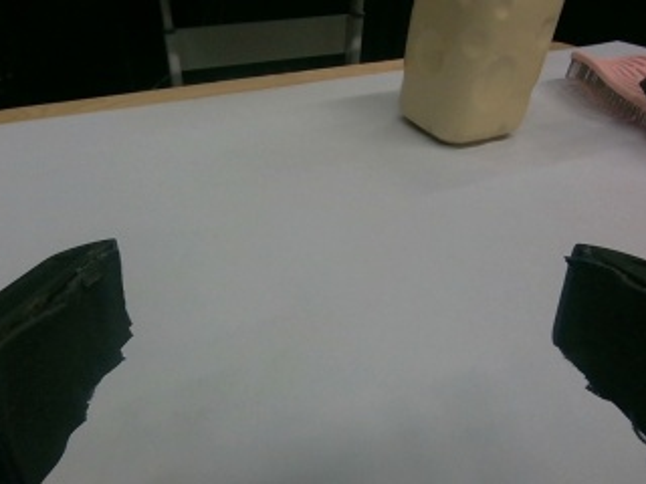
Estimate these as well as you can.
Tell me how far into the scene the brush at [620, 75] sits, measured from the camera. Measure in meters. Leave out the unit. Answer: 0.410
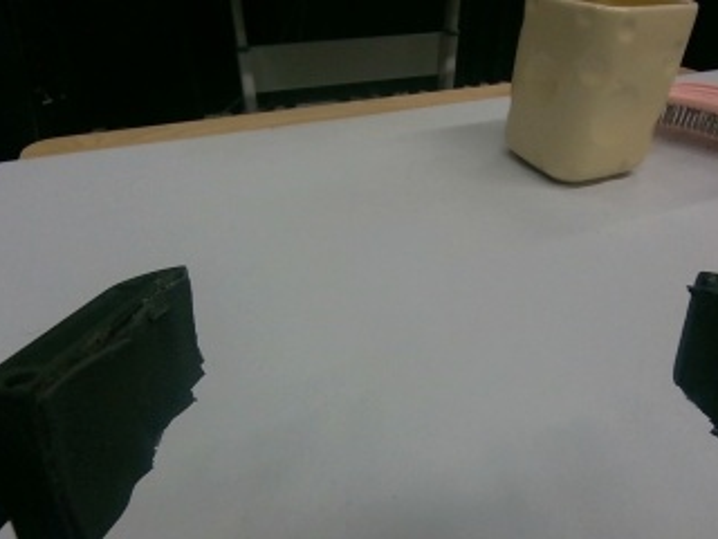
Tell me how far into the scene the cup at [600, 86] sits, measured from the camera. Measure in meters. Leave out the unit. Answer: 0.280
